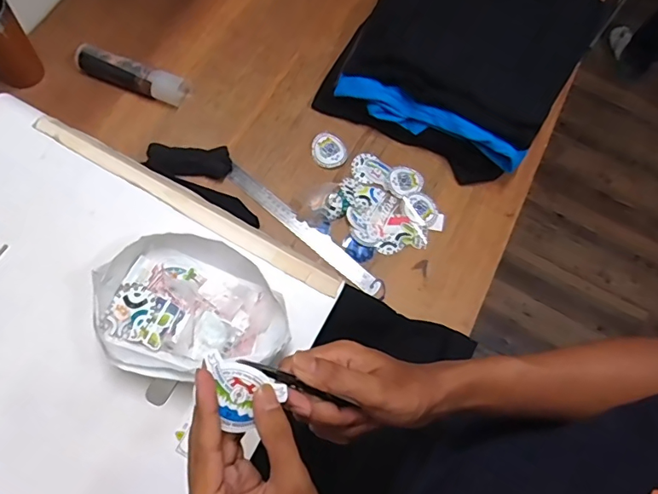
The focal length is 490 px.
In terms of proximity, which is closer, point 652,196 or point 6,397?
point 6,397

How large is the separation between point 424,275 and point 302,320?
11.00 inches

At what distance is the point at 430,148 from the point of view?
0.834 metres

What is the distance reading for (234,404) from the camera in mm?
323

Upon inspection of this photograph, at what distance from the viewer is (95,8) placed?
90.6 centimetres

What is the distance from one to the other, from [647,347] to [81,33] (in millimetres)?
983

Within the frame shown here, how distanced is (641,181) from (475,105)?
139.3 centimetres

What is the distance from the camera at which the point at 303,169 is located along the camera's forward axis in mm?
802

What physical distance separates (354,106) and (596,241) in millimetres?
1280

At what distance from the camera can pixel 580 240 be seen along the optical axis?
1705mm

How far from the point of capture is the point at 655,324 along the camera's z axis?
1.628 meters

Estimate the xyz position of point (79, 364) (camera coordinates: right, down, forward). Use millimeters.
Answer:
(-270, 128, 527)

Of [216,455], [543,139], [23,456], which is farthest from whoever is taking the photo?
[543,139]

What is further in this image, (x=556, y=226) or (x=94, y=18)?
(x=556, y=226)

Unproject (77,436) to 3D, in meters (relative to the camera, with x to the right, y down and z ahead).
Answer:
(-0.265, 0.199, 0.511)

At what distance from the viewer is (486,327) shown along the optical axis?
1558mm

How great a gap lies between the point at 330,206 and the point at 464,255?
0.235 m

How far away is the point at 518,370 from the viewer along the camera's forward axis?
15.56 inches

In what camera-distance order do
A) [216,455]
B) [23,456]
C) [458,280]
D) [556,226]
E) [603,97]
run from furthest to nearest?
[603,97] > [556,226] > [458,280] > [23,456] > [216,455]

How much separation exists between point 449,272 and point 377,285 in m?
0.122

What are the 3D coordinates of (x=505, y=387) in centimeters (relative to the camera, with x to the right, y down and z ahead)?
(14.2, 11.3, 39.1)

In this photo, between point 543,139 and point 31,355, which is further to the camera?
point 543,139

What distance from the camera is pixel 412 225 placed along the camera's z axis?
79.4cm
